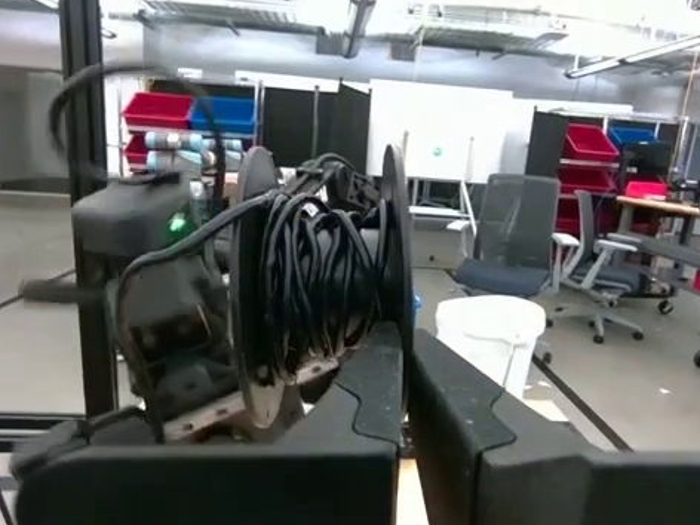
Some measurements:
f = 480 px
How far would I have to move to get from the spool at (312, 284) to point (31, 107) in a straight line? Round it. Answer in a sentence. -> My estimate is 22 feet.
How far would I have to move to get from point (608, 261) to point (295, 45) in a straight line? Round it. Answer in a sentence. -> My estimate is 13 feet.
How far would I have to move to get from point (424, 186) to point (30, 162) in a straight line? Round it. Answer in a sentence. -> My estimate is 15 feet.
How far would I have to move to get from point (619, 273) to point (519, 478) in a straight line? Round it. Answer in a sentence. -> My estimate is 12 feet.
